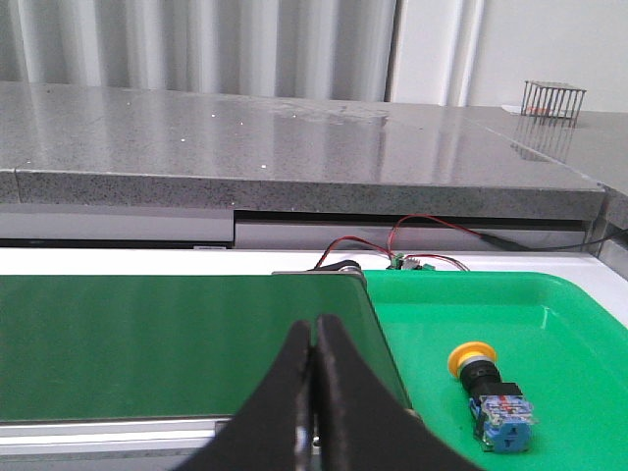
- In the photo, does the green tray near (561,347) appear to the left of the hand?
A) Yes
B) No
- B
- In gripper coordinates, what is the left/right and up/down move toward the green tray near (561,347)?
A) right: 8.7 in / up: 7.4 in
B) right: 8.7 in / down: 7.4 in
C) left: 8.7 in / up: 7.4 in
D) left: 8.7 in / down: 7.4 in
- B
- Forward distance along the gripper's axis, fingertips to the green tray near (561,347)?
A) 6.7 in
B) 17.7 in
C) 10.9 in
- C
